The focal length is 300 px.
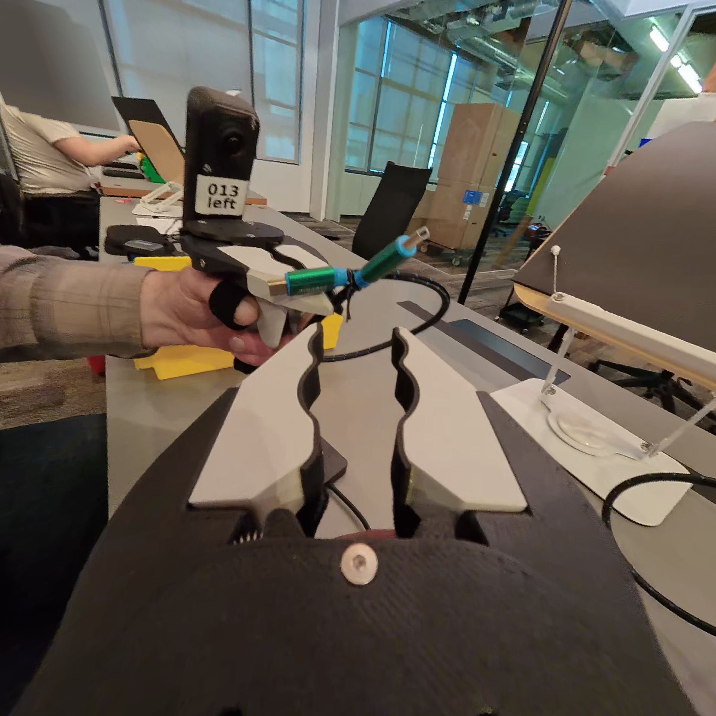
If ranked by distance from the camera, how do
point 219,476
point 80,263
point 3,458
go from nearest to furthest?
point 219,476 → point 80,263 → point 3,458

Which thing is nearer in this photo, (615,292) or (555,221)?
(615,292)

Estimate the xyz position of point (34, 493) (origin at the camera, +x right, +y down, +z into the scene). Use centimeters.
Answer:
(-29.8, 12.4, 27.6)

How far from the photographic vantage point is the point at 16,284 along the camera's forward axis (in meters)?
0.238

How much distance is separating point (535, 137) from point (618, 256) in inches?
230.09

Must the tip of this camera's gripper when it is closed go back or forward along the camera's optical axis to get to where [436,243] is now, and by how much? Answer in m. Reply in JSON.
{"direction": "forward", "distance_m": 3.787}

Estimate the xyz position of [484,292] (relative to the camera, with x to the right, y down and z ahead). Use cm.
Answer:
(134.1, -69.5, 317.1)

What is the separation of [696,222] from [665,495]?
1.050 feet

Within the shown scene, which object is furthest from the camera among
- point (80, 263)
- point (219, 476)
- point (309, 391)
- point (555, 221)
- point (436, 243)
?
point (555, 221)

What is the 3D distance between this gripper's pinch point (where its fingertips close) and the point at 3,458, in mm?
380

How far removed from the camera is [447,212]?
3.702m

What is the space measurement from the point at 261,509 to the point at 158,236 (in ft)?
3.465

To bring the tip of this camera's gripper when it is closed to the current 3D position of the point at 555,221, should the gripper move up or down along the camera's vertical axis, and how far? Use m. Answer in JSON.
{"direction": "up", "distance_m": 1.901}

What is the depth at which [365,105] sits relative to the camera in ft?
15.685

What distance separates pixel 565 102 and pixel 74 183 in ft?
18.381

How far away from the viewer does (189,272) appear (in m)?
0.217

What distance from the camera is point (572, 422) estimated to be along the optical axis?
1.413 ft

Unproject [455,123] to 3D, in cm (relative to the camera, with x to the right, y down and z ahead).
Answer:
(110.5, -264.2, 339.2)

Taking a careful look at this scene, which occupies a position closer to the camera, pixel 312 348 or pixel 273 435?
pixel 273 435

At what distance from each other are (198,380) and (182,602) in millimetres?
413

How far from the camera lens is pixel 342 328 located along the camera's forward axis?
600 mm

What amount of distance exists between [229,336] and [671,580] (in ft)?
1.511

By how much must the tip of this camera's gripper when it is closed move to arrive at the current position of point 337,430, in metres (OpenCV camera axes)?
(-0.026, 0.104, 0.219)

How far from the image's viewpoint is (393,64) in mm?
4684

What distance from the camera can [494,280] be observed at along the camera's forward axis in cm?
358.4

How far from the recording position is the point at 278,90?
4233mm

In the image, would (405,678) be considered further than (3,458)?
No
